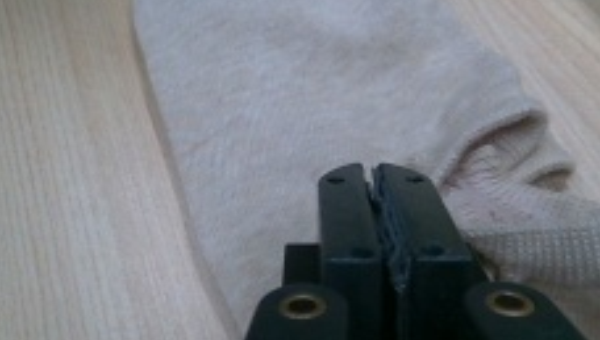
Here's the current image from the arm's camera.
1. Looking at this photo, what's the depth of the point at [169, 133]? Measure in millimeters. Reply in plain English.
About 156 mm from the camera.
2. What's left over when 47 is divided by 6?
The remainder is 5, since 6 times 7 is 42.
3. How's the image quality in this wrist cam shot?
It's fairly soft and low-resolution, with fine detail blurred.
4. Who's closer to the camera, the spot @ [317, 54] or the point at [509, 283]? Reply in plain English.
The point at [509, 283] is closer to the camera.
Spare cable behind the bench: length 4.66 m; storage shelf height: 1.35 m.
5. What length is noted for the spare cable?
4.66 m
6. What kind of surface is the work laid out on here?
It's a light surface with a wood-grain look.
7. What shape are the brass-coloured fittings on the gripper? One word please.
Round
